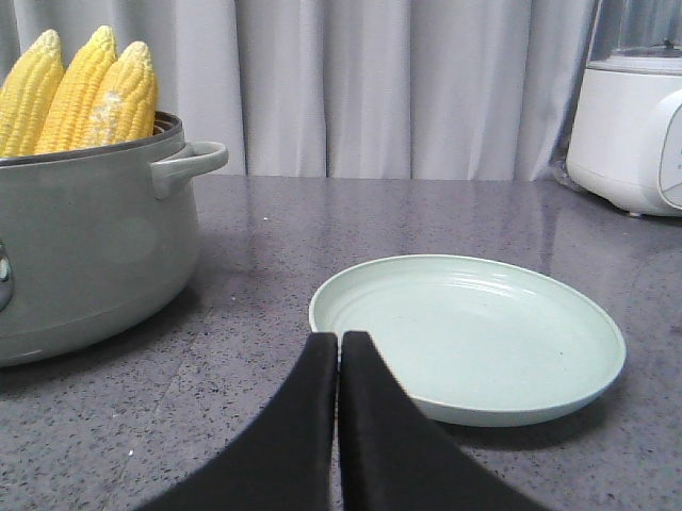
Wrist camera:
### Sharing only one half of the picture, left or right, which half would mostly leave out the corn?
A: right B: left
A

### Would turning the camera right swing it toward or away from the pot at (100, 226)?
A: away from B: toward
A

### The green plate at (491, 343) should sit in the middle of the final image. Trimming is not allowed, only adding canvas: which side, right or left?
A: right B: left
A

